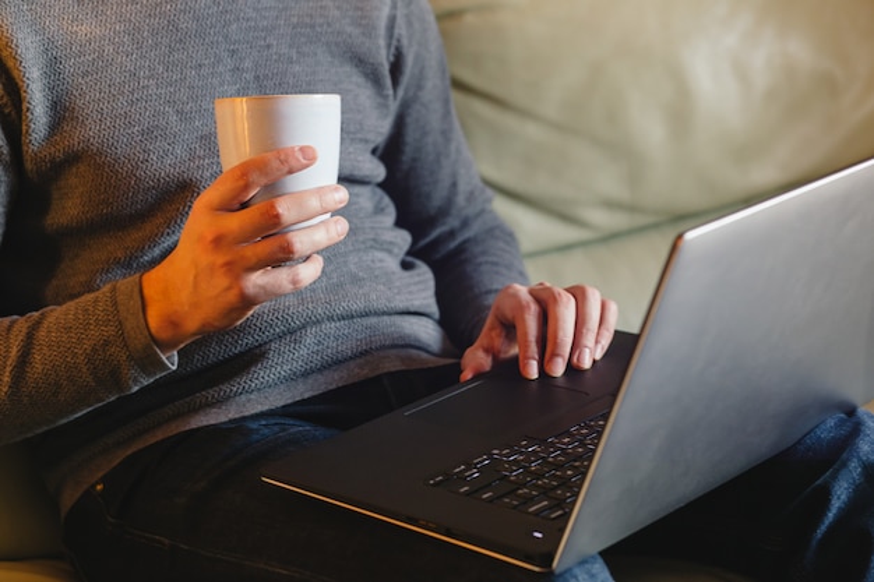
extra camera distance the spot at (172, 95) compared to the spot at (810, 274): 0.33 m.
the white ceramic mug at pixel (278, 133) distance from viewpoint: 1.25 m.
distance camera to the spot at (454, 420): 1.39 m.
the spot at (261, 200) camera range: 1.27 m.
